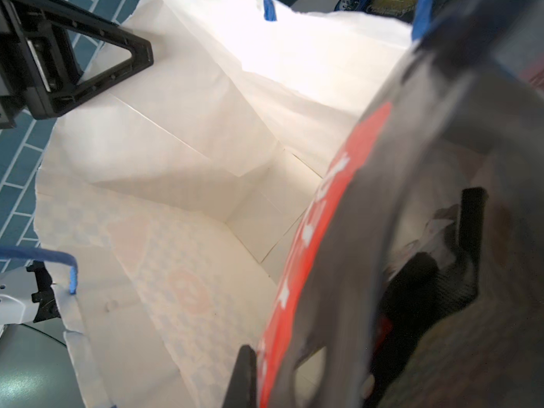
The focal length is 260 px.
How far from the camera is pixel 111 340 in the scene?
152 millimetres

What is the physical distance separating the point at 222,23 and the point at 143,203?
0.190 meters

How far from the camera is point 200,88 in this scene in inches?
9.47

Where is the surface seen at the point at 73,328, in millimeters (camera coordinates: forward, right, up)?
(143, -117, -68)

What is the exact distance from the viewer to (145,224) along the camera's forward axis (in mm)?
256

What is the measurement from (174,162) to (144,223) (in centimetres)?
6.9

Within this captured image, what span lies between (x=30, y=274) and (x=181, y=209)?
239 mm

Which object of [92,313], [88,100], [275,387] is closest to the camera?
[275,387]

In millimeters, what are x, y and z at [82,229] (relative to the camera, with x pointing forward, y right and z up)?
(194, -151, -19)

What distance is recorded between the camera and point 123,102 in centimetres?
20.6

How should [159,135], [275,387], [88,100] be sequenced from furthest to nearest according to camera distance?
[159,135], [88,100], [275,387]

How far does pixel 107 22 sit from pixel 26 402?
0.758m

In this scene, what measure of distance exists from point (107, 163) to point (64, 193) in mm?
45

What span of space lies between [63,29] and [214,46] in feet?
0.327

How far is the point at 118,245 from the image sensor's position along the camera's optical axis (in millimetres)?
211

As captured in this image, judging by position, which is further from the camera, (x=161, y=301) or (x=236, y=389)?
(x=161, y=301)

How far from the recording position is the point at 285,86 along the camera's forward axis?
0.681 ft

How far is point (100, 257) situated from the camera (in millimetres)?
190

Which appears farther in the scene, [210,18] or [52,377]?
[52,377]

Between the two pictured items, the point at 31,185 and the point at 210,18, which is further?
the point at 31,185

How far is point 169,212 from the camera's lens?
0.306 meters

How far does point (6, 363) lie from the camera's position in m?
0.563

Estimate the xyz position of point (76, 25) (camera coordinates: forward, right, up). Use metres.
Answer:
(0.156, -0.124, 0.106)
